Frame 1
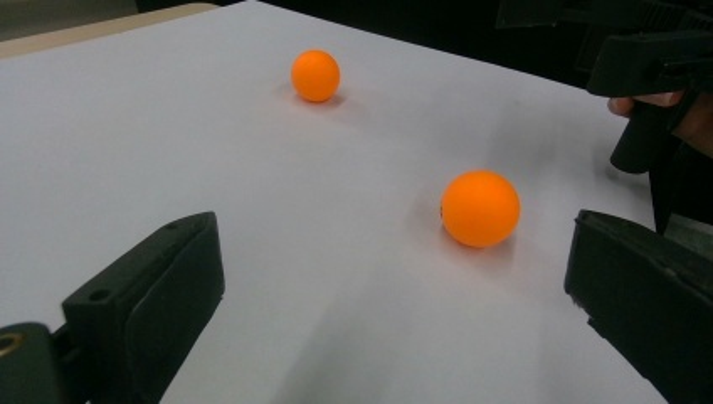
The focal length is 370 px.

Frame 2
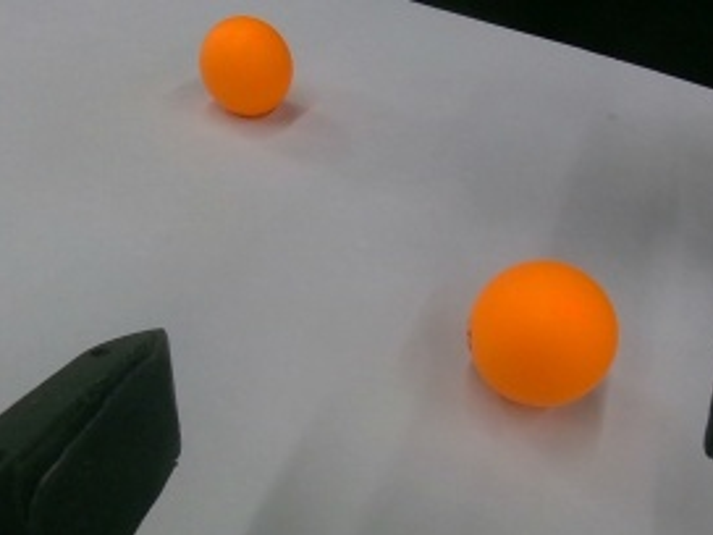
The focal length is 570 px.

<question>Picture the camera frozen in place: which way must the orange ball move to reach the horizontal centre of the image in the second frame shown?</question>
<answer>Left</answer>
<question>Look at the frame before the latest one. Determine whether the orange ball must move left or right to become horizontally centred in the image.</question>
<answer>Left</answer>
